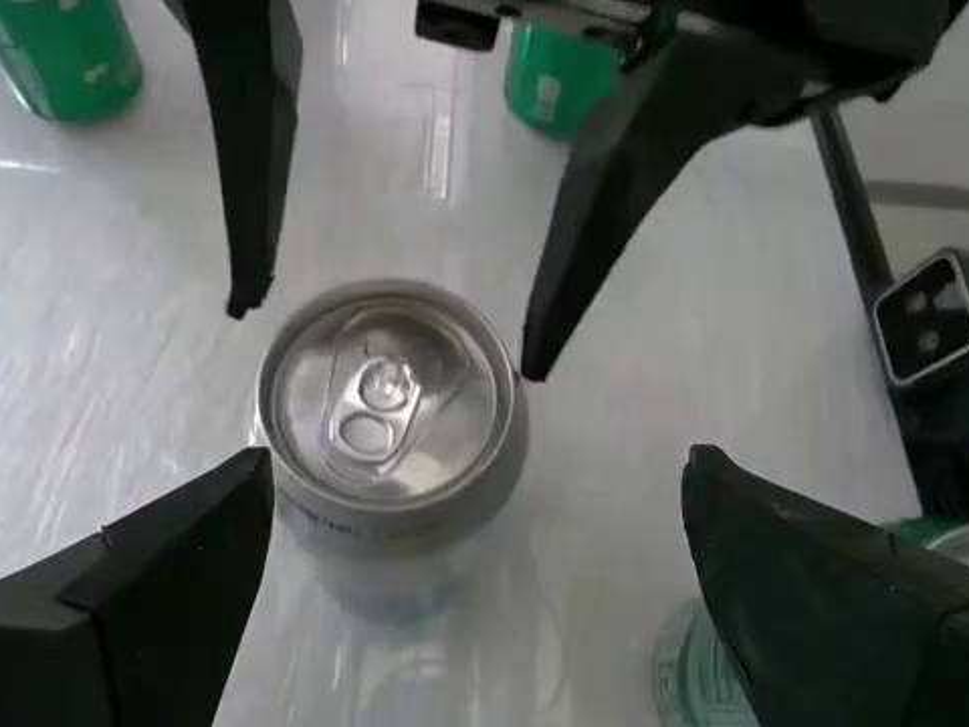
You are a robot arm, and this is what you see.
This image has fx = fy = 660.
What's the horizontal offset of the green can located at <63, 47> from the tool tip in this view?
Estimate: 176 millimetres to the left.

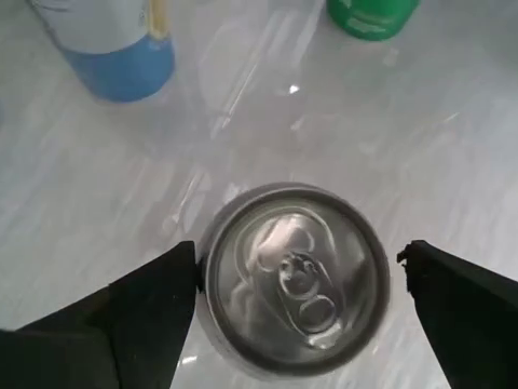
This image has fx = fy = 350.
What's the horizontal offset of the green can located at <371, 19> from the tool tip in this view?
Estimate: 58 millimetres to the right.

